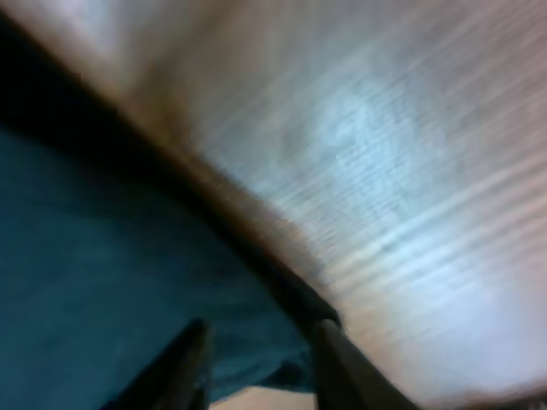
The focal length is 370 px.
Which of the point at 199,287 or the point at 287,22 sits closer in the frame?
the point at 287,22

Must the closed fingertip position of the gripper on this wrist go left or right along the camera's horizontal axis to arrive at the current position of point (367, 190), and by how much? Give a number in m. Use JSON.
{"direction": "right", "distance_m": 0.034}

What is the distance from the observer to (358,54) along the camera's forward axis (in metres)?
0.092

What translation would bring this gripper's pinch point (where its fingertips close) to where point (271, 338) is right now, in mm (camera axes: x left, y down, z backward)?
(-3, 25, -70)

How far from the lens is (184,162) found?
0.354 feet

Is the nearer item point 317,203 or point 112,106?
point 112,106

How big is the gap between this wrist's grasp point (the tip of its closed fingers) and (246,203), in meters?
0.043

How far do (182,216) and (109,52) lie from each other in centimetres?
5.5

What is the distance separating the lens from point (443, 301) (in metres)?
0.165

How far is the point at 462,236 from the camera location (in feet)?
0.454

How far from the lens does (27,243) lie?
0.406 ft

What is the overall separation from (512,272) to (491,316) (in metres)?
0.032

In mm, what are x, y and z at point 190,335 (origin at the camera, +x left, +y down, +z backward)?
(19, 29, -82)

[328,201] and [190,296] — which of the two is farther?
[190,296]

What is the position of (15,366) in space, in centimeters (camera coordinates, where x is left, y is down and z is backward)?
(12.6, 7.8, -17.4)

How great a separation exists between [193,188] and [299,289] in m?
0.065

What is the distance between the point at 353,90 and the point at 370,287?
88mm

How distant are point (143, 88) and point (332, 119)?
0.051 metres

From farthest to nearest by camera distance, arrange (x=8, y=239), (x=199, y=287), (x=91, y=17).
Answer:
(x=199, y=287), (x=8, y=239), (x=91, y=17)

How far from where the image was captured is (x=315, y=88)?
0.097m

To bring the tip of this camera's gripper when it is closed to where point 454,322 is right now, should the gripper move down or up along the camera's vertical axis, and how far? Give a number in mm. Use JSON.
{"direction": "down", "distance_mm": 21}

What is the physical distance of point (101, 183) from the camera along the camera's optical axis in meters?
0.111

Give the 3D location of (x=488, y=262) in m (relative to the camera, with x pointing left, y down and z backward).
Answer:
(-0.086, 0.023, -0.150)

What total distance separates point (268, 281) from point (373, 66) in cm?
8.9

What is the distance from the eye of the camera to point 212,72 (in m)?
0.092

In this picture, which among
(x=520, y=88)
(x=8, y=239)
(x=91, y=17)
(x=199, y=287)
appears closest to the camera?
(x=91, y=17)

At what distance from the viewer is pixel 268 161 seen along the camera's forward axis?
0.110 m
